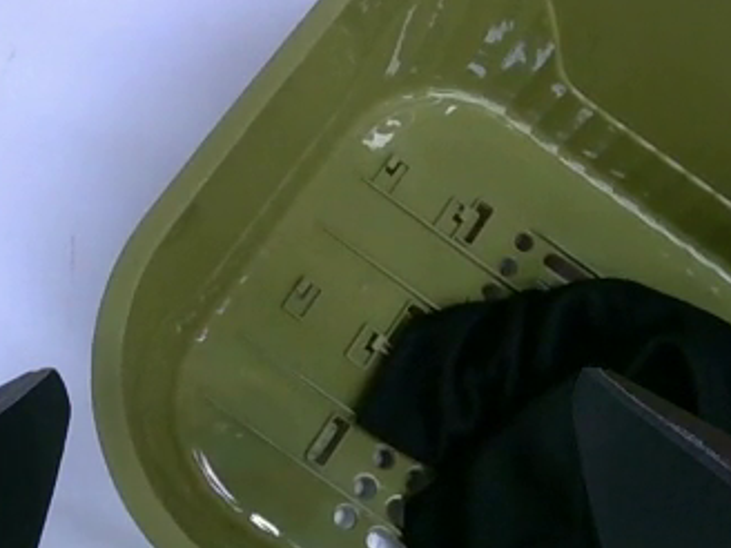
lens-to-point [431, 373] distance ... 38.7 cm
d(point [504, 517], point [431, 373]) ... 6.9 cm
direct distance point [12, 214]–point [634, 324] ... 28.8 cm
direct distance point [437, 330]–point [714, 292] ... 14.9 cm
distance camera to point [437, 330] ... 39.7 cm
